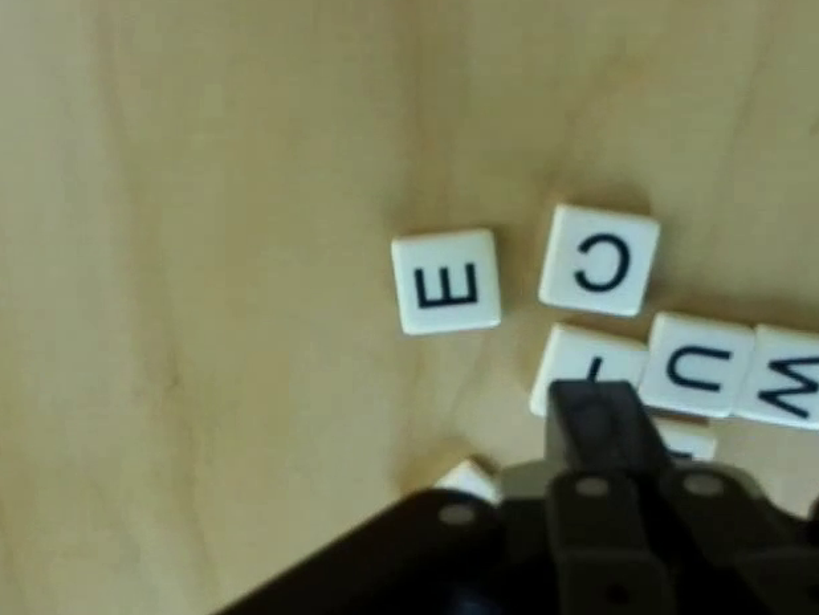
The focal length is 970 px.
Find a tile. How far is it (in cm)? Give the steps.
Pixel: (602, 244)
Edge pixels: (546, 251), (649, 271)
Span in pixels = sqrt((649 - 546)^2 + (271 - 251)^2) = 105 px
Real span: about 1.9 cm
Distance = focal length * real span / span in pixels = 970 * 1.9 / 105 = 17.6 cm
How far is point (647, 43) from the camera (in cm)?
16.4
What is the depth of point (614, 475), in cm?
13.1
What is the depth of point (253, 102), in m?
0.17
